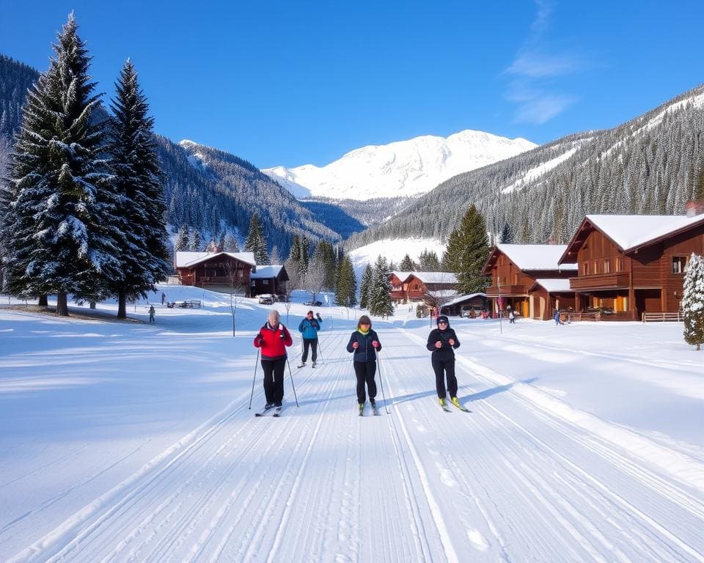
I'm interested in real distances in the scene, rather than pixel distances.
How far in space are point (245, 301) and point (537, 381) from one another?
5042cm

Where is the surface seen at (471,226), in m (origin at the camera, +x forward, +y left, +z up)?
(55.25, -14.20, 6.60)

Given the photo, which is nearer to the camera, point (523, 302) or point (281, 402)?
point (281, 402)

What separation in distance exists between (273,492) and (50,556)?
1.79 m

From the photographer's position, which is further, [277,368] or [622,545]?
[277,368]

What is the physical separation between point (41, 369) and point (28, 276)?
539 inches

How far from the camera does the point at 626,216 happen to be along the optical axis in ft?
128

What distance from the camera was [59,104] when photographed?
75.5 ft

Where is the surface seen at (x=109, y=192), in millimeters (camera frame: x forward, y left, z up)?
(23609, 12337, 4535)

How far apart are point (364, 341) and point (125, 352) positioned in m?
9.79

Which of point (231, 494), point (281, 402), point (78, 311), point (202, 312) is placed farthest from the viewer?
point (202, 312)

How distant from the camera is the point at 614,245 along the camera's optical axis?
114 ft

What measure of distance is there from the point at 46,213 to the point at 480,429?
22.3m

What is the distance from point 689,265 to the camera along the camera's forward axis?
1576cm

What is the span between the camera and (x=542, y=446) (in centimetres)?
591

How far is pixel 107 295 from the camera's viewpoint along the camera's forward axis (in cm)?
2494

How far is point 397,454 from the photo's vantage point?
18.3ft

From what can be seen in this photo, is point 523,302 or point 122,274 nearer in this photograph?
point 122,274

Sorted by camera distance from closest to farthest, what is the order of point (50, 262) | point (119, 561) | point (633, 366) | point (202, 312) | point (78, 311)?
point (119, 561), point (633, 366), point (50, 262), point (78, 311), point (202, 312)

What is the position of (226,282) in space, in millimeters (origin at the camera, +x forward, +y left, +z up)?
(69750, 18913, -165)

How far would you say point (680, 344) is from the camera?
57.0 feet

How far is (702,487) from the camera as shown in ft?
15.0

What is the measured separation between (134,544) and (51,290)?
22.7m
